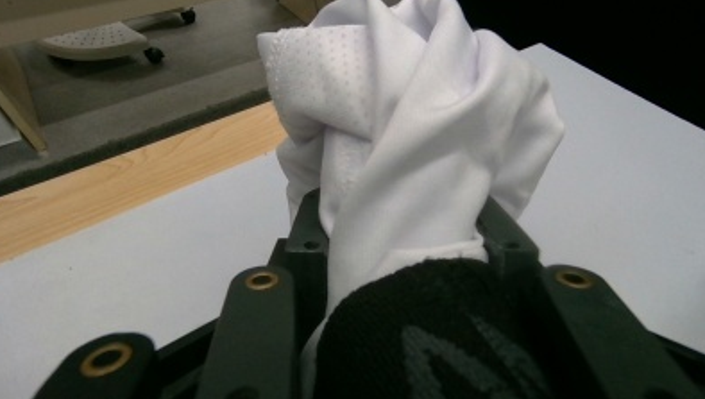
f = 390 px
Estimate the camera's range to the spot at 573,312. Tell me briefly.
The estimated depth of the spot at 573,312 from the camera is 6.3 centimeters.
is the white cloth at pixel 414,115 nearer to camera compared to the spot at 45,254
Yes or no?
Yes.
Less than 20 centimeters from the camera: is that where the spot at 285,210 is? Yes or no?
No.
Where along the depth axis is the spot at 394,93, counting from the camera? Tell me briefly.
The range from the camera to the spot at 394,93 is 8.3 centimeters.
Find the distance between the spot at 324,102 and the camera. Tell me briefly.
The camera sees the spot at 324,102 at a depth of 8.9 centimeters.
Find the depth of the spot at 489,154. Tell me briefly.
From where the picture was taken, the spot at 489,154 is about 8.6 centimeters away.
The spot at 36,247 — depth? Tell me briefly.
The distance from the camera to the spot at 36,247 is 30.2 centimeters.
